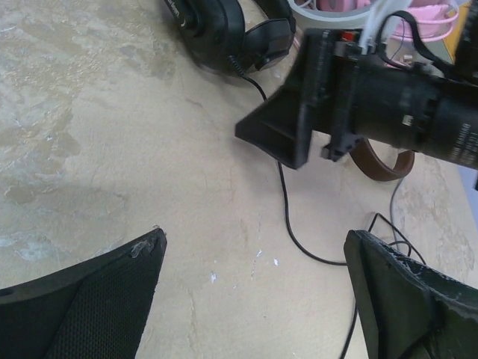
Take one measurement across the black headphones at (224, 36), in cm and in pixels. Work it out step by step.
Physical span ≈ 11.4 cm
Endpoints: (183, 36), (293, 36)
Span in the image = 293 − 183 = 110 px
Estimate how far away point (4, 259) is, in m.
0.184
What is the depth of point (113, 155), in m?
0.243
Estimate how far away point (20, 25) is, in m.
0.228
